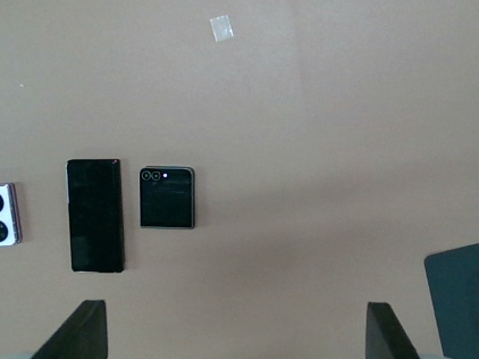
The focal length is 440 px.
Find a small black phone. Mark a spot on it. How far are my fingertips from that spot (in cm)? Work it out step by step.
Where the fingertips would meet: at (238, 312), depth ≈ 16.4 cm
Small black phone: at (167, 186), depth ≈ 59.4 cm
Ahead = object depth - fingertip depth = 59.4 - 16.4 = 43.0 cm
Right of the fingertips ≈ -12.2 cm
Down from the fingertips ≈ -0.7 cm
Total distance = √(ahead² + right² + down²) = √(43.0² + (-12.2)² + (-0.7)²) = 44.7 cm
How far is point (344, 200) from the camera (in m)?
0.594
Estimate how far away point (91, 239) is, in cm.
60.0
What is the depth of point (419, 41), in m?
0.565
